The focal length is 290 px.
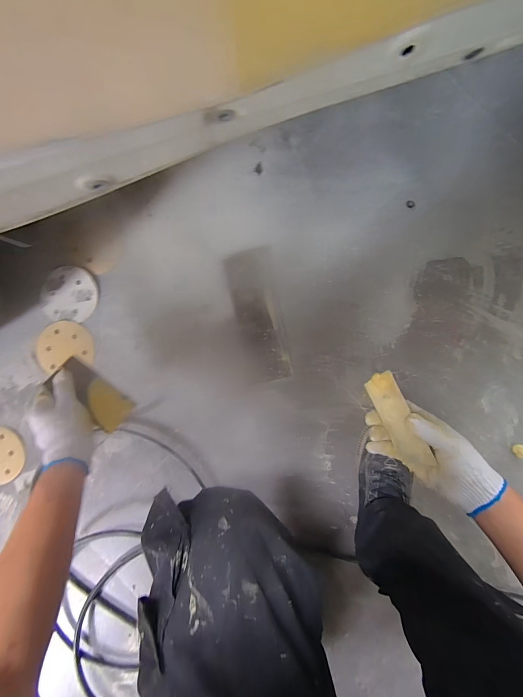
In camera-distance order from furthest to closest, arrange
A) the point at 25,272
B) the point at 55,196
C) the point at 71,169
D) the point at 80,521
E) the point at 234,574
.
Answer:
the point at 80,521, the point at 25,272, the point at 234,574, the point at 55,196, the point at 71,169

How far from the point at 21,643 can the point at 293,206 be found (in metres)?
0.732

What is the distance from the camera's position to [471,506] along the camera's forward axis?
0.375 meters

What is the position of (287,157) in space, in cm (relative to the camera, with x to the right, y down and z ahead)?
(5.4, -39.5, 61.1)

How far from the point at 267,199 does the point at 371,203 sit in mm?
210

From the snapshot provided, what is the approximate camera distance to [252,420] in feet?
1.964

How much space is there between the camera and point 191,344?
0.619 metres

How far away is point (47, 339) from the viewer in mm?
608

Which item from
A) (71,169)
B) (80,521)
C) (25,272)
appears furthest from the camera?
(80,521)

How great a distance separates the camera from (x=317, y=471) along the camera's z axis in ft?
1.938

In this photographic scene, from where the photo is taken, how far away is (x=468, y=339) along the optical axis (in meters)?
0.587

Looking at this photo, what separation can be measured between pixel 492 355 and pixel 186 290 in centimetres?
63.2

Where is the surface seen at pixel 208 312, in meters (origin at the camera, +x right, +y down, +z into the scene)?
(-0.110, -0.075, 0.613)

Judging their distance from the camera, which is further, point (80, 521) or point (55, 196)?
point (80, 521)

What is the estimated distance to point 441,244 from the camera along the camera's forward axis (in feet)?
1.959

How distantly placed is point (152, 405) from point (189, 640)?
0.389 meters

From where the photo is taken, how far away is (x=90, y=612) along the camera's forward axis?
612mm

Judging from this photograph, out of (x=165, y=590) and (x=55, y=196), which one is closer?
(x=55, y=196)

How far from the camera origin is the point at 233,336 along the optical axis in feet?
1.987

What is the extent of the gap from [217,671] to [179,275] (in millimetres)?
591

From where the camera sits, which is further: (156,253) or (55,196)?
(156,253)

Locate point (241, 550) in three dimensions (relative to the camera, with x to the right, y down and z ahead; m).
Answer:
(-0.023, 0.236, 0.343)

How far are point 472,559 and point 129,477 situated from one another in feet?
2.300
